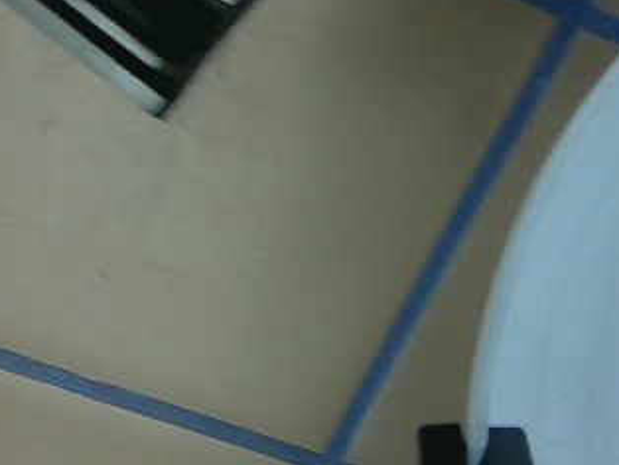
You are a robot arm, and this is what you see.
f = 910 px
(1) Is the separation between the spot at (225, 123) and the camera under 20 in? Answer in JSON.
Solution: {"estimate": true}
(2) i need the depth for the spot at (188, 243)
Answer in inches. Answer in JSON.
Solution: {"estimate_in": 16.4}
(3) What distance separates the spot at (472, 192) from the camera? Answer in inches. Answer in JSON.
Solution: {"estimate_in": 15.9}
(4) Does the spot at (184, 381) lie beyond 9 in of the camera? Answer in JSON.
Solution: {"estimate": true}
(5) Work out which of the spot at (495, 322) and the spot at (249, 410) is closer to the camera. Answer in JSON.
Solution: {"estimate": "spot at (495, 322)"}
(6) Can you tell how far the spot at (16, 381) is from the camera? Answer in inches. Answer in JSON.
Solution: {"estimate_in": 17.3}
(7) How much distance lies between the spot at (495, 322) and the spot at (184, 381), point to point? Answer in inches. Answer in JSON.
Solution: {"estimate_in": 10.9}
